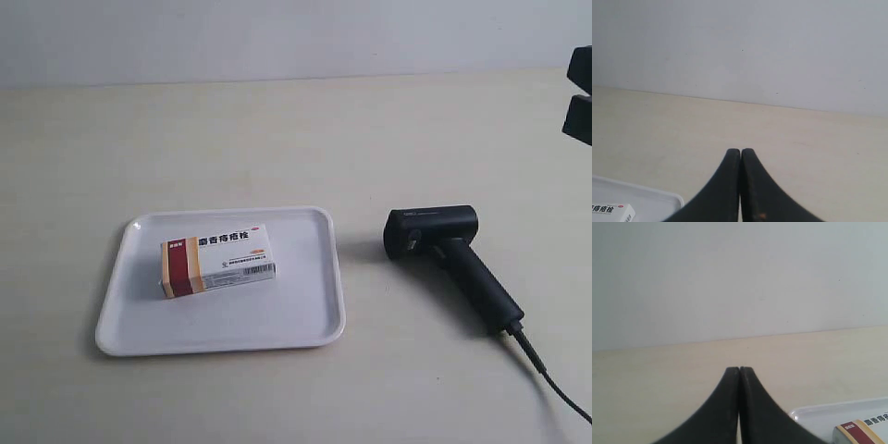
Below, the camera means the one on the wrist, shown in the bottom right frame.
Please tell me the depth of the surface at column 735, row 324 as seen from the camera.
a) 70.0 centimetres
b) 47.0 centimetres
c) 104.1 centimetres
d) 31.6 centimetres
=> a
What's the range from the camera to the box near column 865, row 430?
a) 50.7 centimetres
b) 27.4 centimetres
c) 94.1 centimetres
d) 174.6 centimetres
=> b
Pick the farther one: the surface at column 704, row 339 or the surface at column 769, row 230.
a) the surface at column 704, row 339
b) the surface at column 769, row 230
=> a
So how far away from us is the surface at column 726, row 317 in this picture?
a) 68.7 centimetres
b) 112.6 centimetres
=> a
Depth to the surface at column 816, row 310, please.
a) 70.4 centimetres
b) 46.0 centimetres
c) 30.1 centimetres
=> a
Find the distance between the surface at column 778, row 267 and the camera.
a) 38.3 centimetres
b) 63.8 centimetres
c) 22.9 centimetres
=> b
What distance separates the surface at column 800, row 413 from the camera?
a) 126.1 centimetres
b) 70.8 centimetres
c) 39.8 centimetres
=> c
